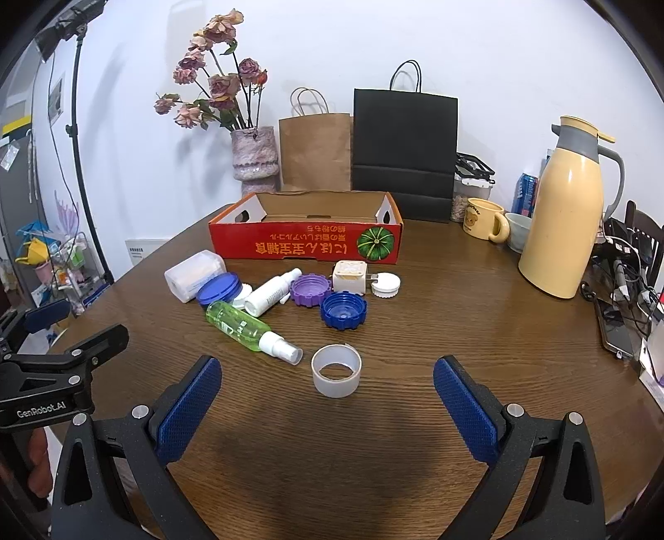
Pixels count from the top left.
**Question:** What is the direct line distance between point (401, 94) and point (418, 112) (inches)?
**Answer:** 2 in

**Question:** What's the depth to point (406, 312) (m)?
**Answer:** 0.30 m

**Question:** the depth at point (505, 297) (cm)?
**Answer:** 32 cm

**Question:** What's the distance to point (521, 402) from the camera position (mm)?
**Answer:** 176 mm

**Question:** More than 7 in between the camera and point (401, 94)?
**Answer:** yes

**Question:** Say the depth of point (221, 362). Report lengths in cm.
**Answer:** 24 cm

